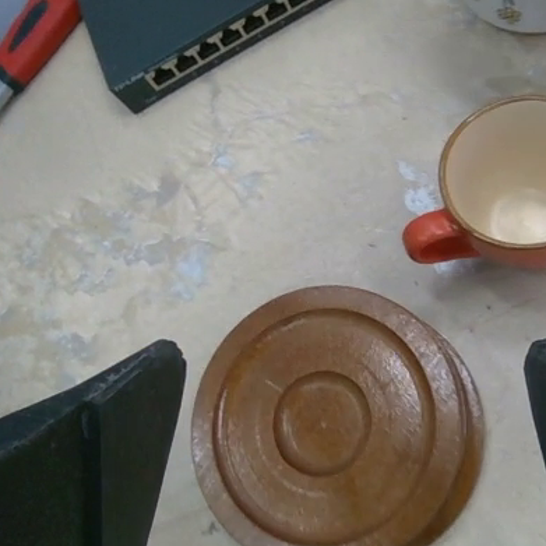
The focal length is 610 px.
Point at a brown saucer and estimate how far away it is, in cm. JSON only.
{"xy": [338, 436], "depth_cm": 25.9}
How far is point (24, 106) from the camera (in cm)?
37.8
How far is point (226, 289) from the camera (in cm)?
30.2
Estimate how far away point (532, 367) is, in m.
0.15
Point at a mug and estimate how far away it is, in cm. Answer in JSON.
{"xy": [528, 159], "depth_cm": 22.6}
